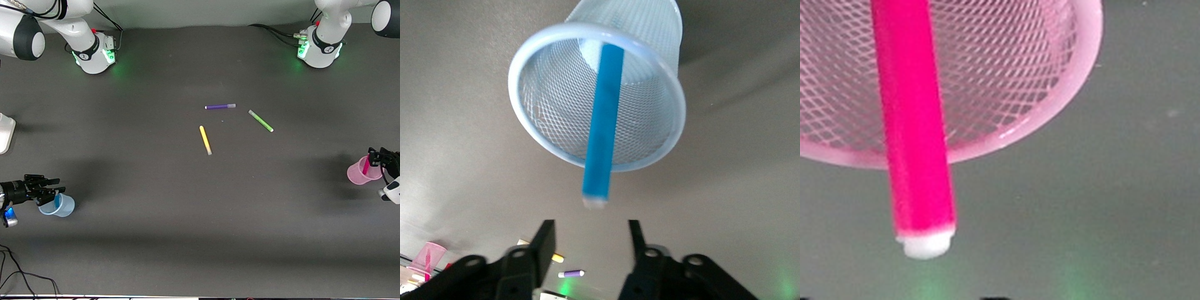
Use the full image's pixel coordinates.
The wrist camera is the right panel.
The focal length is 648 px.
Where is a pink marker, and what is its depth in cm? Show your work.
Position in the image: (906, 96)
Opposite edges: (878, 84), (939, 77)
Apparent size = √((939 − 878)² + (84 − 77)²) = 61 px
Physical size ≈ 1.5 cm
Depth = focal length × physical size ÷ apparent size = 648 × 1.5 ÷ 61 = 15.9 cm
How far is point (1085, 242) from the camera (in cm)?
44.2
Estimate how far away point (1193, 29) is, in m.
0.277
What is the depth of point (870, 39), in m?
0.198
